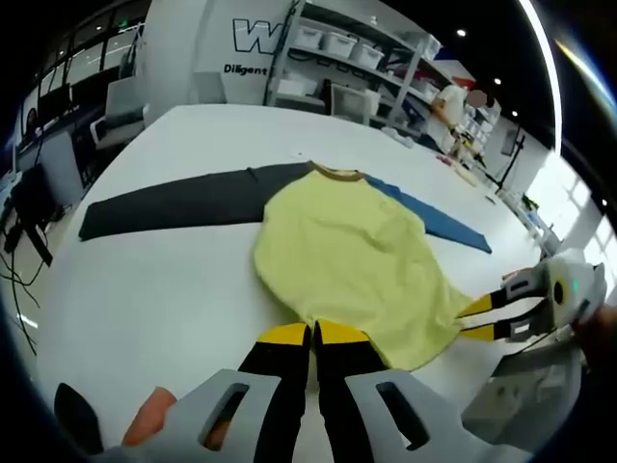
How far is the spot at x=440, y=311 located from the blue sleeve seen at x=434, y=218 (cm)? 27.6
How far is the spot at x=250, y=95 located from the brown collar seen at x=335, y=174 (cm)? 230.0
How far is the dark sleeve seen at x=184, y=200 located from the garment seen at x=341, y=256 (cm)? 23.9
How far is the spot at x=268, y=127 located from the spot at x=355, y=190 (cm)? 38.6
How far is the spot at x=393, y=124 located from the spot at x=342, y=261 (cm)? 258.2
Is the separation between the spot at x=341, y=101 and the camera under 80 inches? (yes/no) yes
